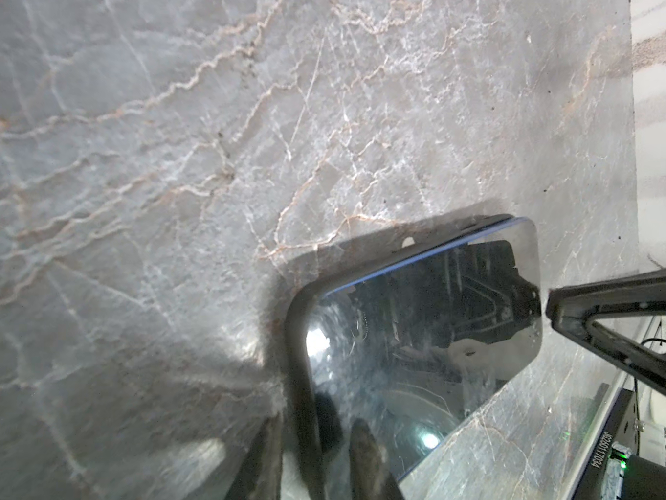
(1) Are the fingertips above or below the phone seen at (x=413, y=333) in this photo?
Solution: Below
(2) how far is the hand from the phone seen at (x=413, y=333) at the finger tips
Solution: About 4.7 cm
